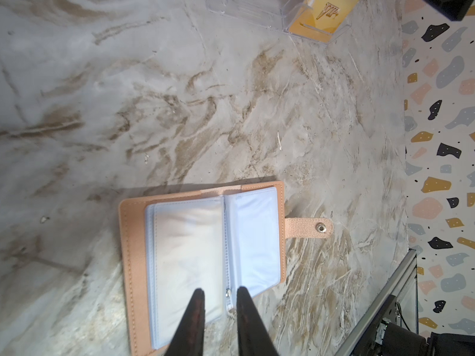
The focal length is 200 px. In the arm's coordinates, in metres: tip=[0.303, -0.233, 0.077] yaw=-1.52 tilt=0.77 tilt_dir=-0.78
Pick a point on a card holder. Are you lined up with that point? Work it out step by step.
Card holder: pixel (134, 246)
Where the gripper would land if it went straight down: (170, 266)
Error right in the image ≈ -0.024 m
Error up in the image ≈ 0.016 m
Image right, in the arm's axes = (cos(yaw), sin(yaw)) = (cos(-1.52), sin(-1.52)) = (0.051, -0.999)
Image up, in the arm's axes = (-sin(yaw), cos(yaw)) = (0.999, 0.051)
Move = error right × image right + error up × image up = -0.024 × (0.051, -0.999) + 0.016 × (0.999, 0.051) = (0.015, 0.025) m
Target = tip + move = (0.303, -0.233) + (0.015, 0.025) = (0.318, -0.208) m
Distance to move = √(0.015² + 0.025²) = 0.029 m
Lined up (within 0.02 m)? 0.029 ≥ 0.02, so no
